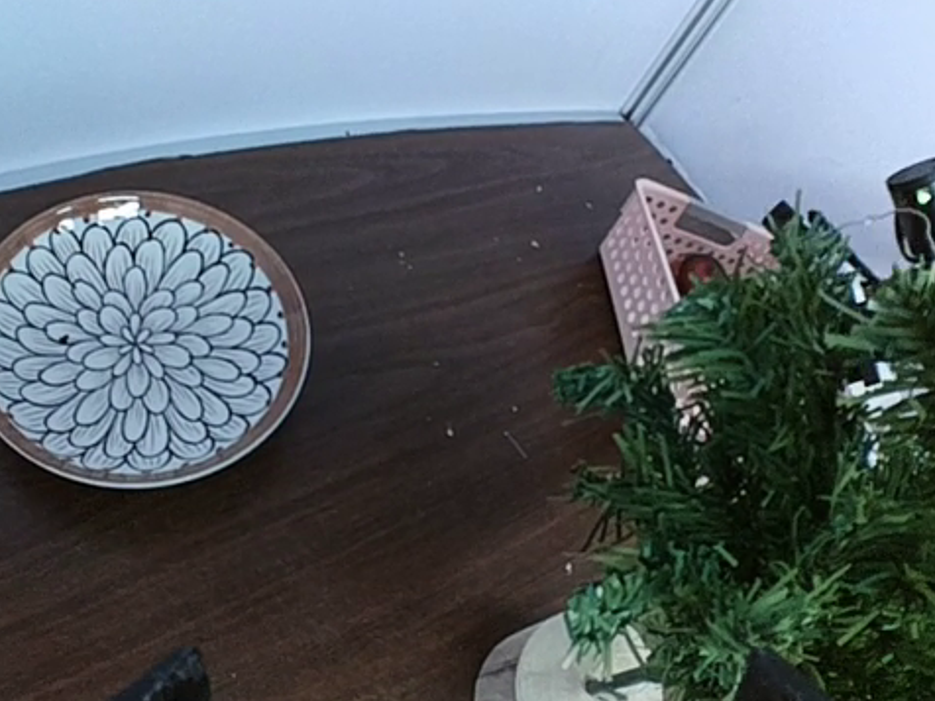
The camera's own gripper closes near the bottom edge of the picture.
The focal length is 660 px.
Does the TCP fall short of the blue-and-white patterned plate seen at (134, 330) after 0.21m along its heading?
Yes
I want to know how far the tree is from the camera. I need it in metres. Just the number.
0.126
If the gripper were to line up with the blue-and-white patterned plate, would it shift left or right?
left
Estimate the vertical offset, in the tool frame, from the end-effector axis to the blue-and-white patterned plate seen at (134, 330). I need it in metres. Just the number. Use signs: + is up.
-0.051
